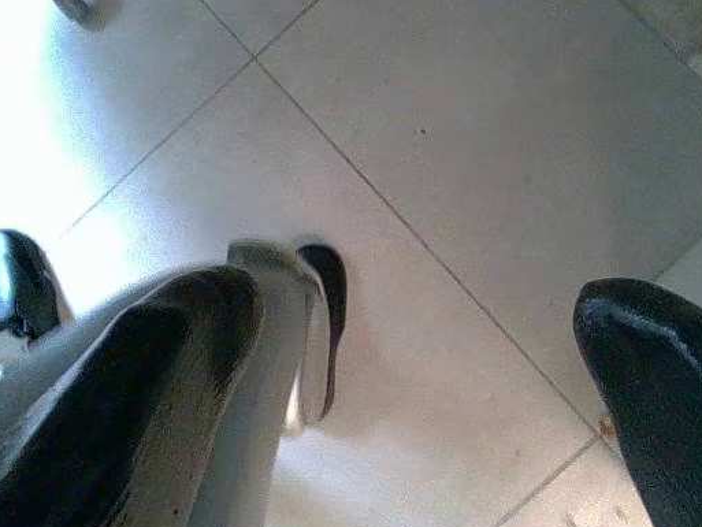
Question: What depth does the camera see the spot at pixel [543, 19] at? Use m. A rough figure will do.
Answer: The depth is 0.61 meters.

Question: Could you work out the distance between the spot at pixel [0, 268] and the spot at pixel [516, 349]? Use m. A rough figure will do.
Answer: About 0.58 meters.

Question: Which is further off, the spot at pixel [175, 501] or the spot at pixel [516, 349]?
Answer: The spot at pixel [516, 349] is further.

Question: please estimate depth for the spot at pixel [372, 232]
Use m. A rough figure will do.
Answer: Looks like 0.63 meters.

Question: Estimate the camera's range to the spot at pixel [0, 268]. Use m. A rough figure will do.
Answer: Looks like 0.63 meters.

